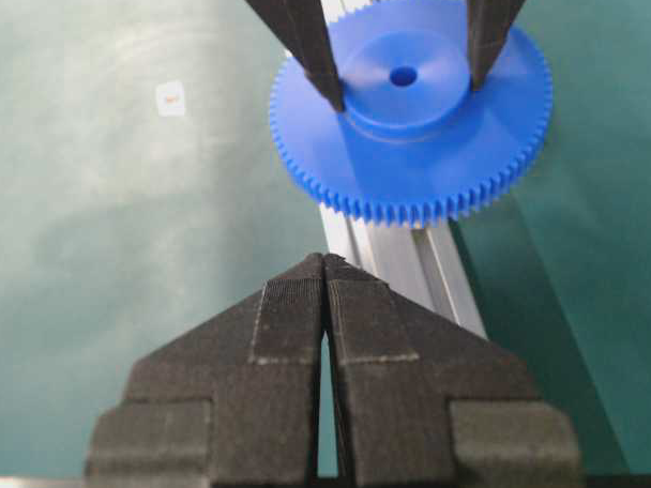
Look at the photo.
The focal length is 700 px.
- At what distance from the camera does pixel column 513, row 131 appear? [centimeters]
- It's 23.1 cm away.
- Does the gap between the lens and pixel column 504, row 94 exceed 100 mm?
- yes
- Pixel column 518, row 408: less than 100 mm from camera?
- yes
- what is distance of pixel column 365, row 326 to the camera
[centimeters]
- 10.6 cm.
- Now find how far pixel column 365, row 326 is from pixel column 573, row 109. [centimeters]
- It's about 33.8 cm.
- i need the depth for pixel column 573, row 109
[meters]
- About 0.402 m.
